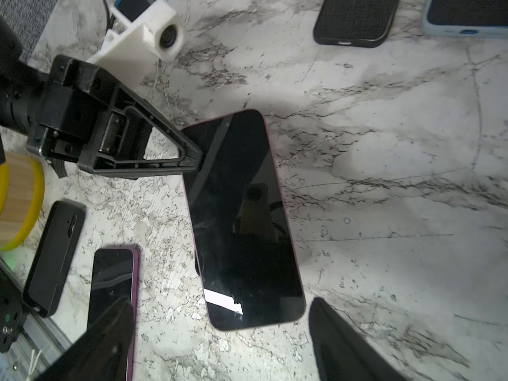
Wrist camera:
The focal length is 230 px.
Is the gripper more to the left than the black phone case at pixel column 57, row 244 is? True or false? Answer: false
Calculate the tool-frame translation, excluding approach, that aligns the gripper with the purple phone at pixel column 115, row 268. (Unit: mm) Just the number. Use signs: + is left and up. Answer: (132, -131)
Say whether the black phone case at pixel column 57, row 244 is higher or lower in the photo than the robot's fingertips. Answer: higher
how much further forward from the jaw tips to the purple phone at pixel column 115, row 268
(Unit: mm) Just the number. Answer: 149
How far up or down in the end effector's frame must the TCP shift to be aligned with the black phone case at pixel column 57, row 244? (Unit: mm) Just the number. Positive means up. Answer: -145
